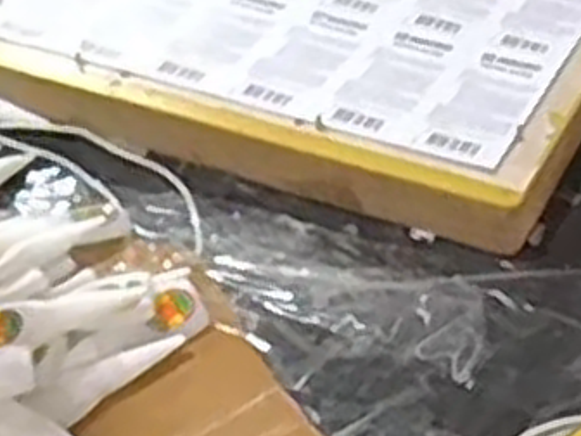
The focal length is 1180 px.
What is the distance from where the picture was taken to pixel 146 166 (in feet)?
2.441

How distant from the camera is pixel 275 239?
683 millimetres

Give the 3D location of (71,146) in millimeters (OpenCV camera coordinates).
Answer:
(-133, -46, 771)

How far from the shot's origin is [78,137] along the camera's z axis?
2.533 feet

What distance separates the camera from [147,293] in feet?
2.039

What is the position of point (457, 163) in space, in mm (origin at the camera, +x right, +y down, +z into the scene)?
(94, -30, 664)

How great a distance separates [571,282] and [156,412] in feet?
0.729

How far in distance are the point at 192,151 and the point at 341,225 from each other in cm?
10.6

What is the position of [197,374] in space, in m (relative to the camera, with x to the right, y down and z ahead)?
(-0.043, 0.077, 0.618)

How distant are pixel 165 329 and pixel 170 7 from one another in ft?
0.897

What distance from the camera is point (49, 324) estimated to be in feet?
2.006

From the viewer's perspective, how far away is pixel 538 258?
65.0cm

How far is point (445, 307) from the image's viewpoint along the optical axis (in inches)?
25.01

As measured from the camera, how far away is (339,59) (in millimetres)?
749

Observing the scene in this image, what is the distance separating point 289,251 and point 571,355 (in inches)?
6.71

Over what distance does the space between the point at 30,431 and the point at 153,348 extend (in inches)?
2.77

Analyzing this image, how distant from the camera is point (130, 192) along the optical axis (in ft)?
2.392
